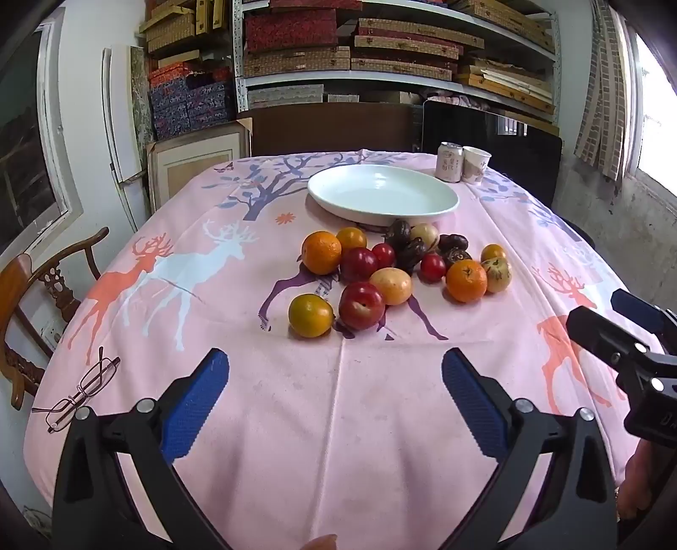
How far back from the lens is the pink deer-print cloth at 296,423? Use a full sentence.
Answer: The pink deer-print cloth at 296,423 has a depth from the camera of 16.2 cm.
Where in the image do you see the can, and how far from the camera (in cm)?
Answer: 449,162, 51.7 cm
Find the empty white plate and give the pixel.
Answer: 383,193
